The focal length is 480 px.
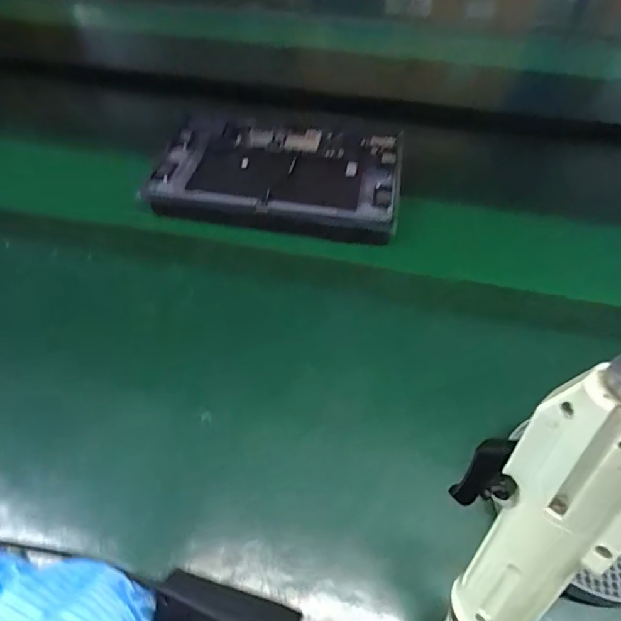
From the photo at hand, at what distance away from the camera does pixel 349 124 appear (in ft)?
1.929

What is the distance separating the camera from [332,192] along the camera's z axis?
19.73 inches

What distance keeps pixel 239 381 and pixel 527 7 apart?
1.292 meters

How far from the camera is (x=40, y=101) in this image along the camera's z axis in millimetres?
794

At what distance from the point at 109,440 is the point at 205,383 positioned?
0.501 feet

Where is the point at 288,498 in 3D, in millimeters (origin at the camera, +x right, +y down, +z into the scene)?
(-29, 245, 620)

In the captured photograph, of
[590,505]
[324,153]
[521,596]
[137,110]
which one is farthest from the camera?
[137,110]

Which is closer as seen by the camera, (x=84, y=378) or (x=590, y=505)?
(x=590, y=505)

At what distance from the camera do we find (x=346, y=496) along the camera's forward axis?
2.014ft

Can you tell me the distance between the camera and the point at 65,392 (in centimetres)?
59.1

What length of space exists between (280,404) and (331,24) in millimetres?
634

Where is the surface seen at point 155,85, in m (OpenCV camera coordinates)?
(-0.225, -0.326, 0.696)

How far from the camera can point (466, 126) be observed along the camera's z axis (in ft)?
2.182

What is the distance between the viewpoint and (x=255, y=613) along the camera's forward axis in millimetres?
222

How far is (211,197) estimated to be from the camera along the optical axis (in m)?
0.478

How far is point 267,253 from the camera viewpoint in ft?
1.540

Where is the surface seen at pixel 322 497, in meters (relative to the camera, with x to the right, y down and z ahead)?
(0.016, 0.243, 0.618)

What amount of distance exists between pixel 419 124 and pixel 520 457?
0.576 m

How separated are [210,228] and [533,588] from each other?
398 millimetres

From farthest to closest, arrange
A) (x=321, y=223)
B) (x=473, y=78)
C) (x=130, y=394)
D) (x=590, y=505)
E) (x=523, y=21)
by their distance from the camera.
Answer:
(x=523, y=21) → (x=473, y=78) → (x=130, y=394) → (x=321, y=223) → (x=590, y=505)

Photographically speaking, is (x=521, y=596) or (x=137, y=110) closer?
(x=521, y=596)

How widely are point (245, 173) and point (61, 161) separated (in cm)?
29.4
